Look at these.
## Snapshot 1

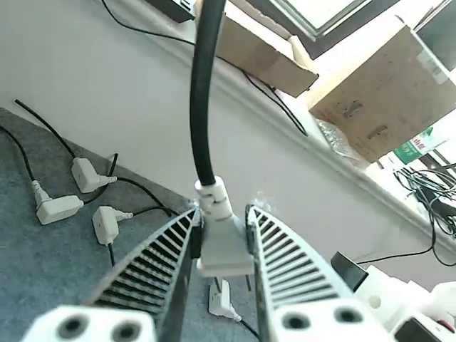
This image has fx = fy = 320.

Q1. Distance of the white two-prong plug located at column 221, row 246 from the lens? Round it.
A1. ~14 cm.

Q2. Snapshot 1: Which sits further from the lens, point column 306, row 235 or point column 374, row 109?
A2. Point column 306, row 235.

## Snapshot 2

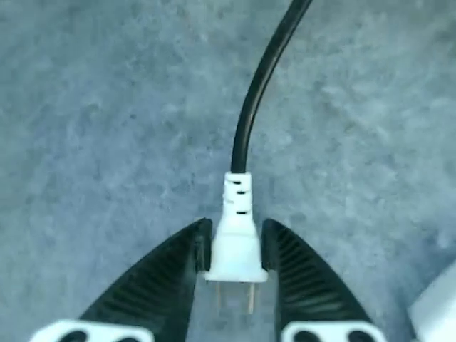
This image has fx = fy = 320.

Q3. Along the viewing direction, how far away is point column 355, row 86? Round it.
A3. ~12 cm.

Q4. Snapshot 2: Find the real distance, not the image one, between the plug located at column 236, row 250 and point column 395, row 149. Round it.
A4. ~7 cm.

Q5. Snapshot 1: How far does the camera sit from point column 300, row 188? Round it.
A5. ~61 cm.

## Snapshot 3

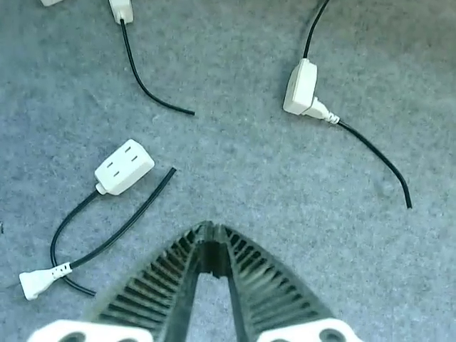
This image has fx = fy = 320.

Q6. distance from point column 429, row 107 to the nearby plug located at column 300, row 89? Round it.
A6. ~16 cm.

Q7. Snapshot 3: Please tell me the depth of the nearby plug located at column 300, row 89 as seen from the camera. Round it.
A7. ~32 cm.

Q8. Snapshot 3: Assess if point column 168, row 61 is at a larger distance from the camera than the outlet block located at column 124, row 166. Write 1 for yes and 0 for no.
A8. 1

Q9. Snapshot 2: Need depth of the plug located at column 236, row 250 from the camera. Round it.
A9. ~11 cm.

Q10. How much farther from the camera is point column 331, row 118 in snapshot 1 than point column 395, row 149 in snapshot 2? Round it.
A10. 45 cm.

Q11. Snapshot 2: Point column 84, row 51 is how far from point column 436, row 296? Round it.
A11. ~17 cm.

